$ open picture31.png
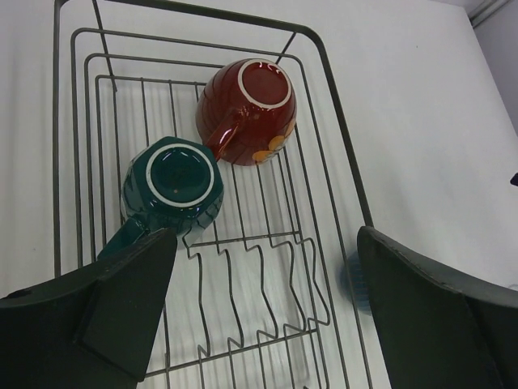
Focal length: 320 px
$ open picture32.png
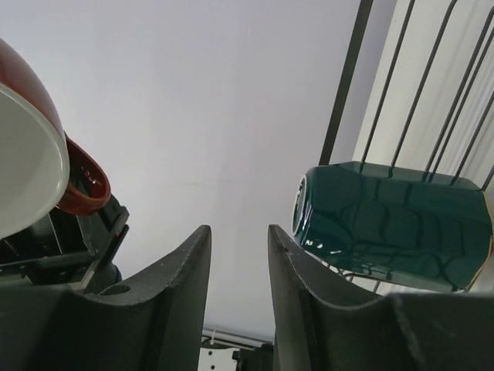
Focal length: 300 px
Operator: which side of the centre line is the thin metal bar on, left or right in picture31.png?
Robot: left
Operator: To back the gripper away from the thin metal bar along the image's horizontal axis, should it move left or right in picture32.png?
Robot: left
